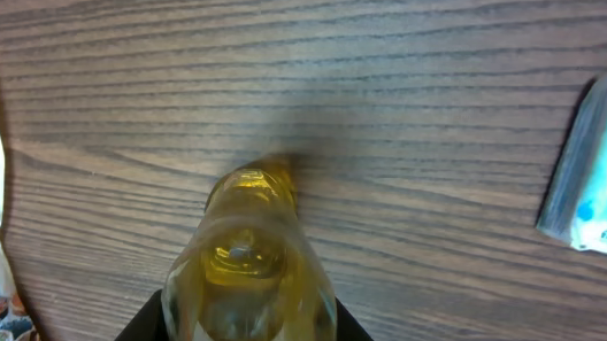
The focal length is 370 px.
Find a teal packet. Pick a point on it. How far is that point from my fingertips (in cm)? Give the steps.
Where the fingertips would meet: pixel (256, 312), depth ≈ 9.5 cm
Teal packet: pixel (584, 217), depth ≈ 15.1 cm
Forward = object depth - fingertip depth = 15.1 - 9.5 = 5.6 cm
Right of the fingertips ≈ 13.4 cm
Down from the fingertips ≈ -1.8 cm
Straight-line distance = √(forward² + right² + down²) = √(5.6² + 13.4² + (-1.8)²) = 14.6 cm
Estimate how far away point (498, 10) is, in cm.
16.9
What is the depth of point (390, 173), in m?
0.19
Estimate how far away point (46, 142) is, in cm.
21.6
